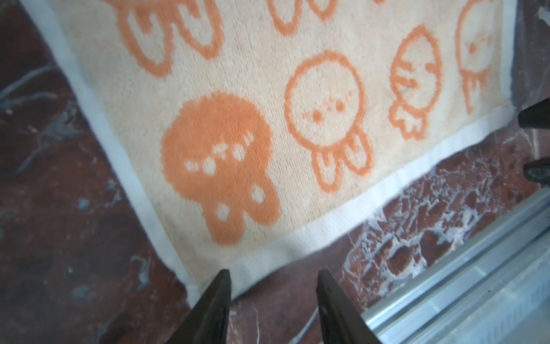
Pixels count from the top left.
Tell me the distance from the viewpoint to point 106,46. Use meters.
0.077m
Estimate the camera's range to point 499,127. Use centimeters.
15.9cm
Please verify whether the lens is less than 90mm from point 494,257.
Nope
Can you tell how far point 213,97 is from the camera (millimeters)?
90mm
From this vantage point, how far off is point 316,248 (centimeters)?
12.1cm
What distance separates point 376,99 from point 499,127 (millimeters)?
131mm
